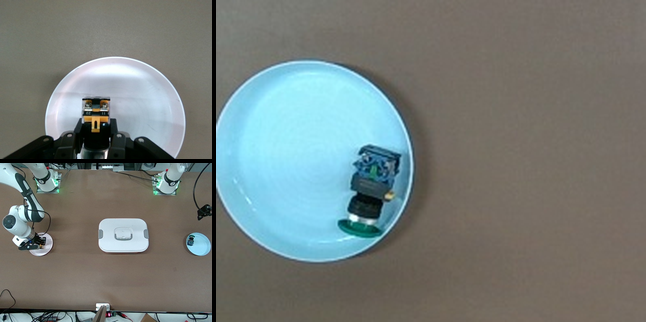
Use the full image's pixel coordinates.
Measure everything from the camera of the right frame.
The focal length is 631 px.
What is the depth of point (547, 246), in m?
0.581
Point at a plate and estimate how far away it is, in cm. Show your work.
Position in the image: (276, 170)
Endpoints: (312, 60), (312, 261)
Size in pixels = 261 - 60 = 201 px
Actual size: about 18.4 cm
Depth = focal length * actual size / size in pixels = 631 * 18.4 / 201 = 57.8 cm
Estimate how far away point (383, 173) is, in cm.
55.9
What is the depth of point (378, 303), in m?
0.597
